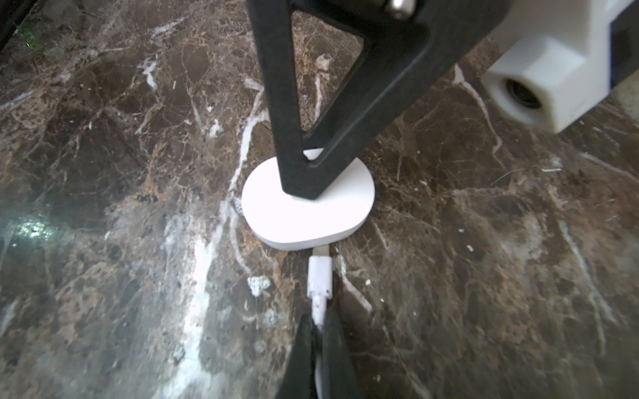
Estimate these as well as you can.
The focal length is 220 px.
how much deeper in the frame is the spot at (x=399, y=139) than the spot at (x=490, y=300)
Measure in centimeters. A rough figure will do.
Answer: 3
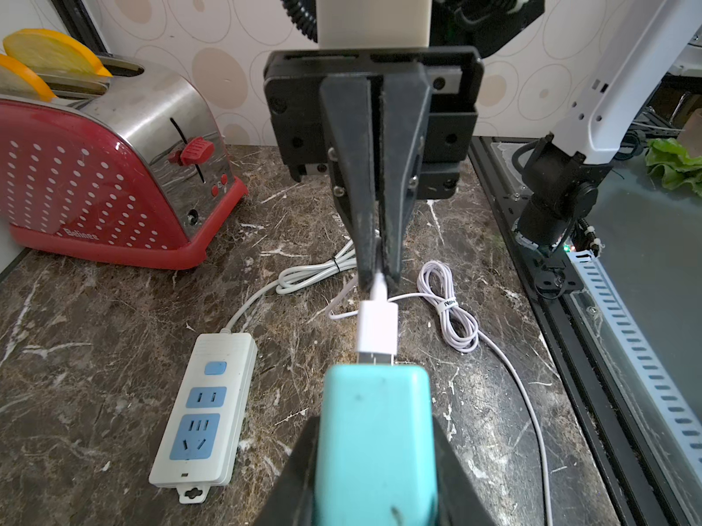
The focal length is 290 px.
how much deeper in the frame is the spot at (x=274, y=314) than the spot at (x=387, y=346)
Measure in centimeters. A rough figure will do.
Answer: 29
